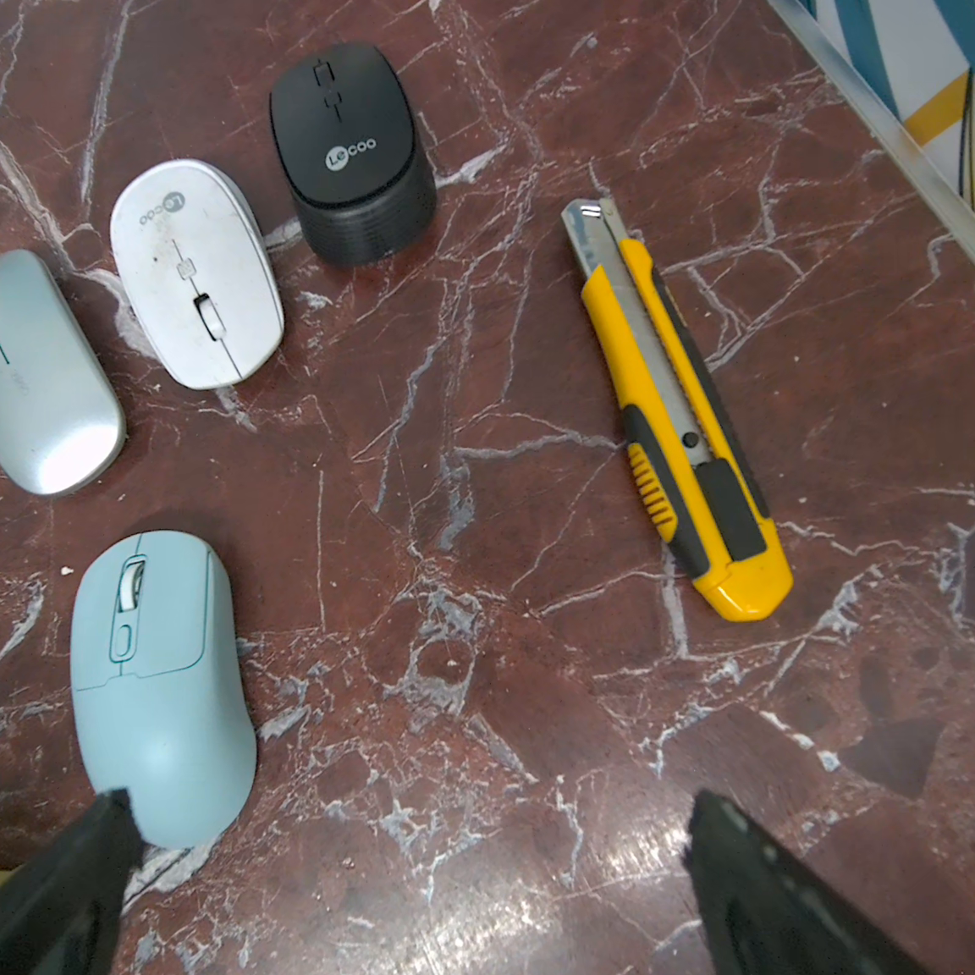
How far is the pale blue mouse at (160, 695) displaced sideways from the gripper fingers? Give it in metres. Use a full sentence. The left/right displacement of the pale blue mouse at (160, 695) relative to the tool tip is 0.087 metres left.
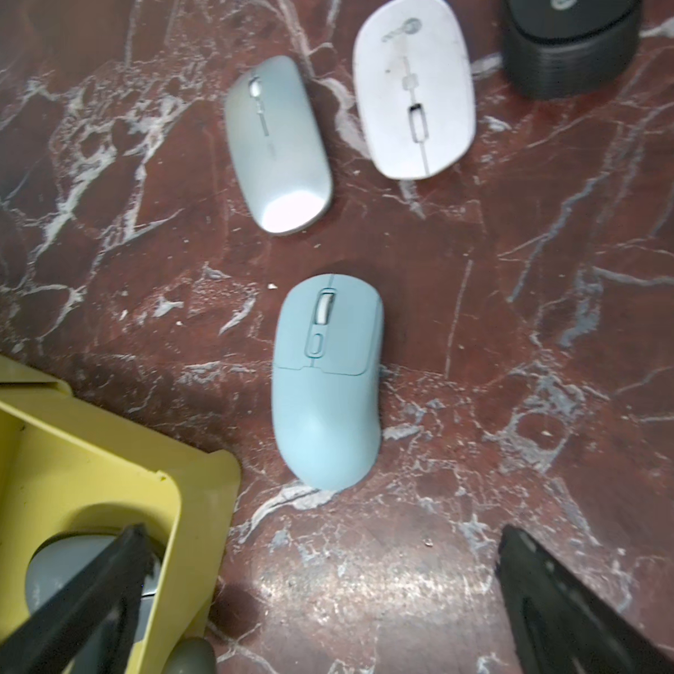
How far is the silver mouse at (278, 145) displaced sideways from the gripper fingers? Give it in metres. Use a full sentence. The left/right displacement of the silver mouse at (278, 145) relative to the tool tip is 0.027 metres left.
